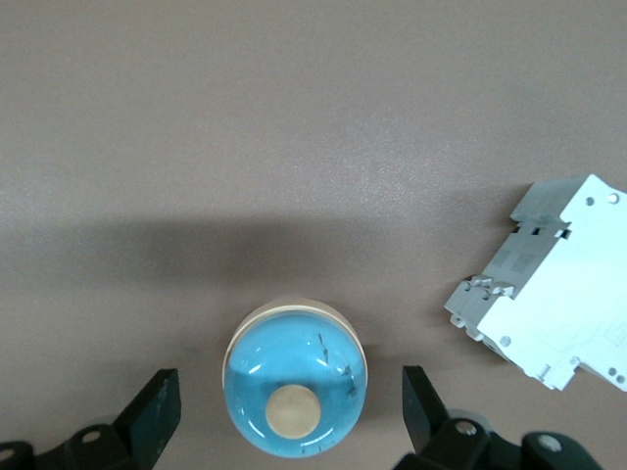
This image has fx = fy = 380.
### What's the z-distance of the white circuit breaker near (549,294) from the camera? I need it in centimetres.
14.0 centimetres

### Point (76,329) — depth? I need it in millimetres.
168 millimetres

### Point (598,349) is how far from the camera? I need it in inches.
5.6 inches

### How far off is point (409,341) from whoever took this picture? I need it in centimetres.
17.5 centimetres

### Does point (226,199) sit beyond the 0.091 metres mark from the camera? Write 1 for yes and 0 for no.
1

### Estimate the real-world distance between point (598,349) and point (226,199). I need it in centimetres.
16.0 centimetres

